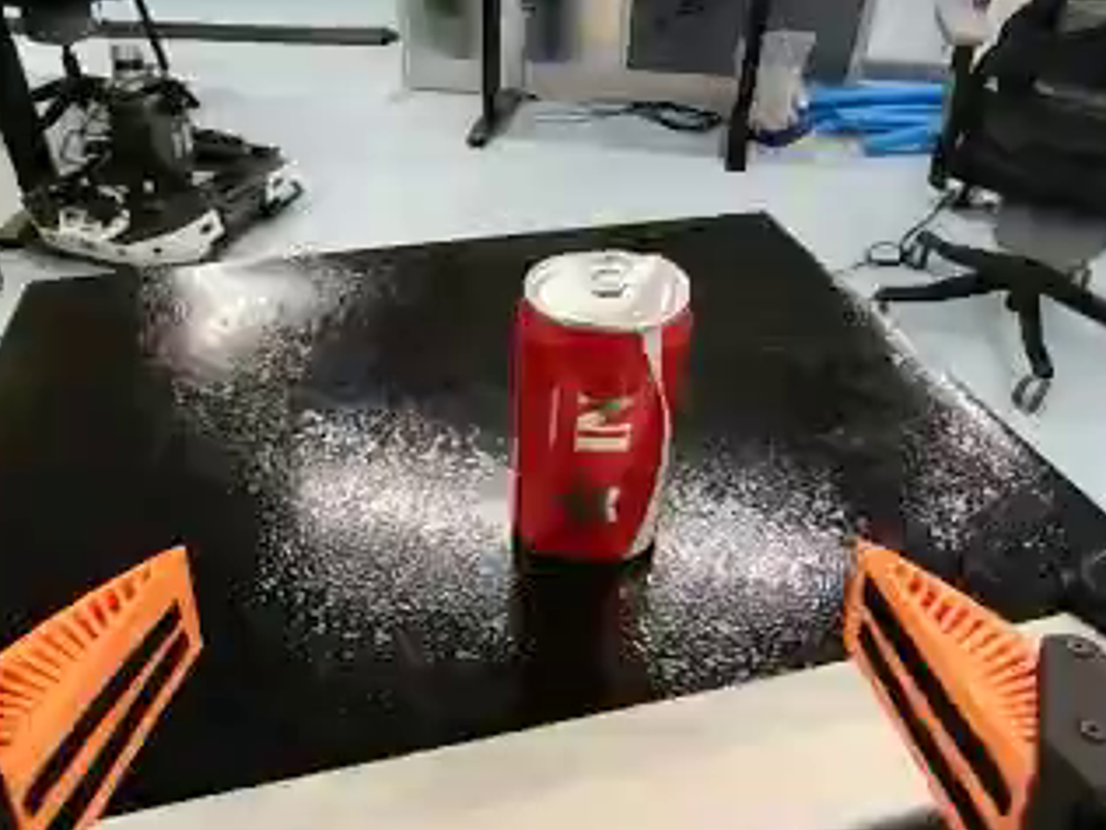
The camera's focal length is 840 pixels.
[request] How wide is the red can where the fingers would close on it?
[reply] 5.2cm.
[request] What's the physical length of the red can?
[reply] 11.1cm.
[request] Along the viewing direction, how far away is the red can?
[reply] 25.8cm.
